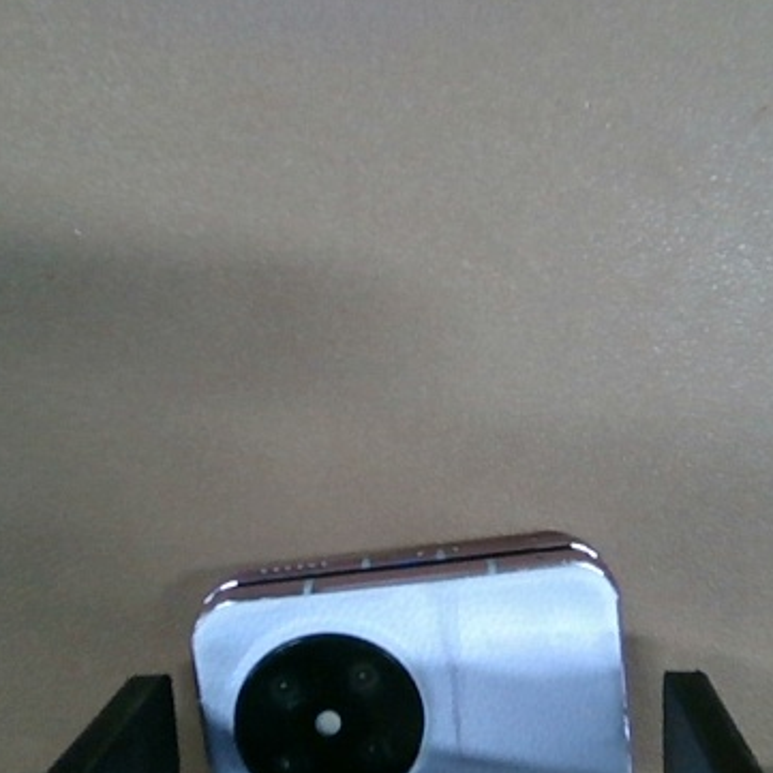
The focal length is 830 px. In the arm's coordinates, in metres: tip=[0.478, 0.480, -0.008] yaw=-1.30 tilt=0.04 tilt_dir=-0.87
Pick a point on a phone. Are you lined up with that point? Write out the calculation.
Phone: pixel (420, 724)
Spot straight below the gripper: (419, 686)
Offset right in the image ≈ 0.000 m
Offset up in the image ≈ 0.004 m
Image right, in the arm's axes = (cos(yaw), sin(yaw)) = (cos(-1.30), sin(-1.30)) = (0.267, -0.964)
Image up, in the arm's axes = (-sin(yaw), cos(yaw)) = (0.964, 0.267)
Move = offset right × image right + offset up × image up = 0.000 × (0.267, -0.964) + 0.004 × (0.964, 0.267) = (0.004, 0.001) m
Target = tip + move = (0.478, 0.480) + (0.004, 0.001) = (0.482, 0.481) m
Distance to move = √(0.004² + 0.001²) = 0.004 m
Lined up (within 0.02 m)? 0.004 < 0.02, so yes
